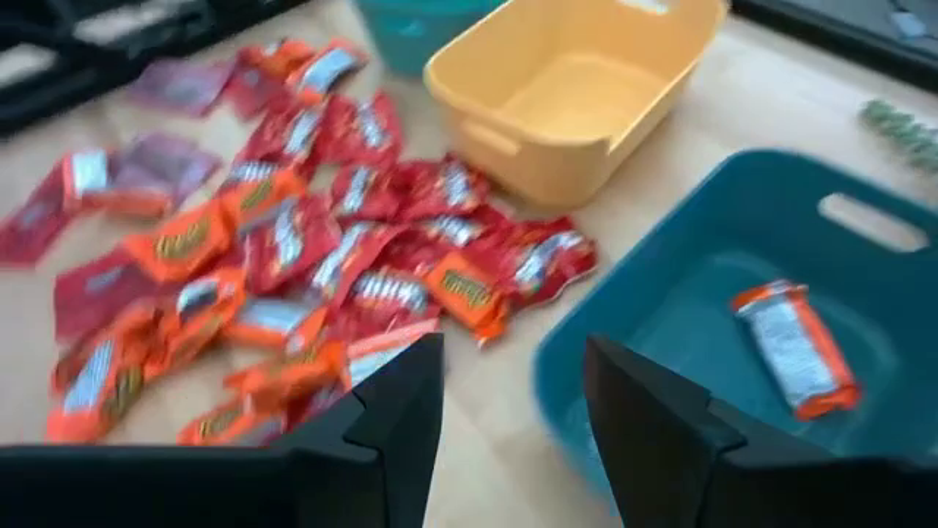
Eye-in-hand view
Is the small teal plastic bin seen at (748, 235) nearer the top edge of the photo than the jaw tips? Yes
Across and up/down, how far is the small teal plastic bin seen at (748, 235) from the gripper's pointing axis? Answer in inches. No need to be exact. Right by 6 in, down by 1 in
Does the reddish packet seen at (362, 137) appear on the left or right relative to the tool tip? Left
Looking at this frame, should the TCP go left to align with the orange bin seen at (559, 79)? No
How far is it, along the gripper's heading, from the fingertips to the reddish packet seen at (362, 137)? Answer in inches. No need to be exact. Around 13 in
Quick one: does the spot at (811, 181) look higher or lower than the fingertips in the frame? Higher
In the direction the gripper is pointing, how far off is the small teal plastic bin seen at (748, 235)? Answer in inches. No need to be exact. Around 7 in
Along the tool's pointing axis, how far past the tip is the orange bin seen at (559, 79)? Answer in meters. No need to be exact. Around 0.37 m
